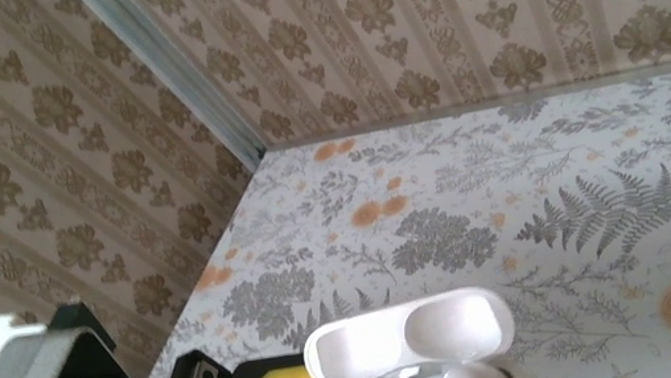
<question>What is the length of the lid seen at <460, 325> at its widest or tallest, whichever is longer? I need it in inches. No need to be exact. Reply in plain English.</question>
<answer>Measured along its longest side, the lid seen at <460, 325> is about 2 in.</answer>
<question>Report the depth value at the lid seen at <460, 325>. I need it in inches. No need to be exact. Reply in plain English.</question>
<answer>Along the camera's viewing axis, the lid seen at <460, 325> is 6 in out.</answer>
